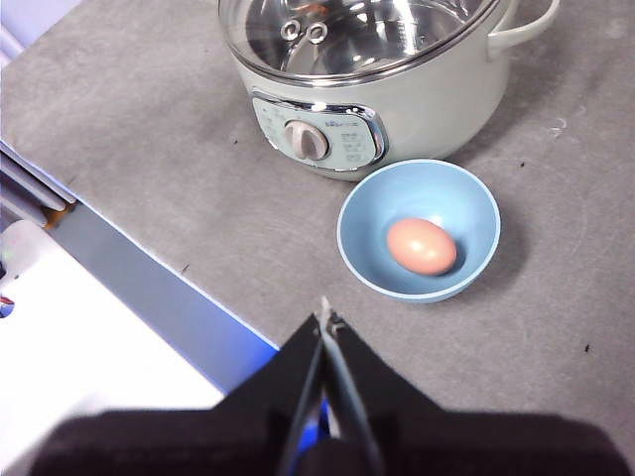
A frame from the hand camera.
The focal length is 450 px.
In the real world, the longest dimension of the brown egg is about 5.9 centimeters.
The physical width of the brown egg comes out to 4.1 centimeters.
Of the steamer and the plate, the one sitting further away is the plate.
